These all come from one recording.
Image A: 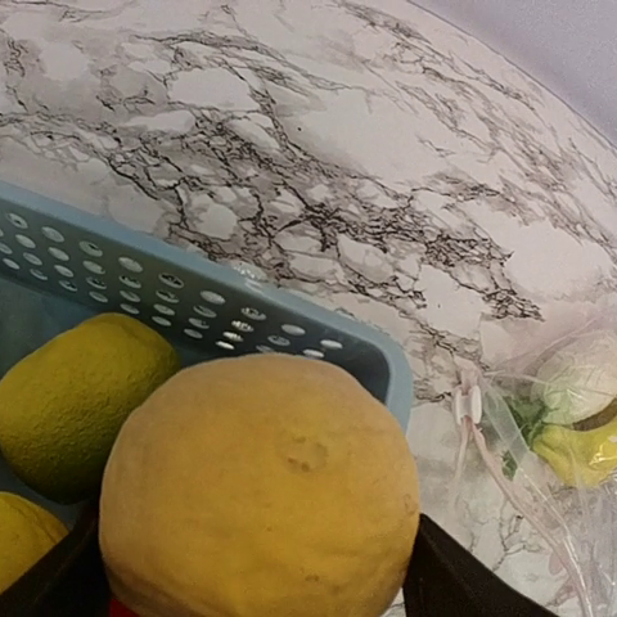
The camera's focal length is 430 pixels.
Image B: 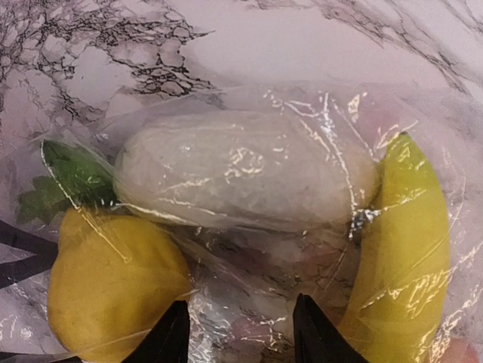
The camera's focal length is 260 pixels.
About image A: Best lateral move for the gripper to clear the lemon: right.
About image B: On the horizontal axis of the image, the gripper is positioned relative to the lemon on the right.
